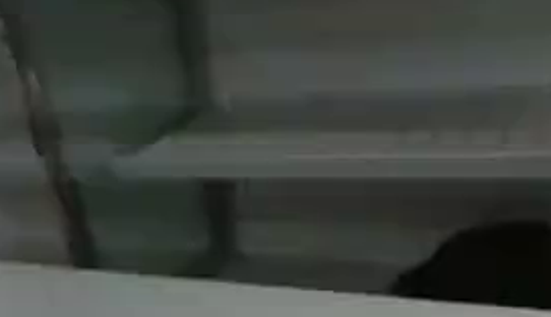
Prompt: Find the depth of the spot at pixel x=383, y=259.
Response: About 4.8 feet

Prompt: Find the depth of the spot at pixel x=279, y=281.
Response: About 5.3 feet

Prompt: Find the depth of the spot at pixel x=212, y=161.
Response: About 4.0 feet

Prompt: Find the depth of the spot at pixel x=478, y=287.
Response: About 3.4 feet

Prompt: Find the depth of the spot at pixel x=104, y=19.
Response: About 5.0 feet

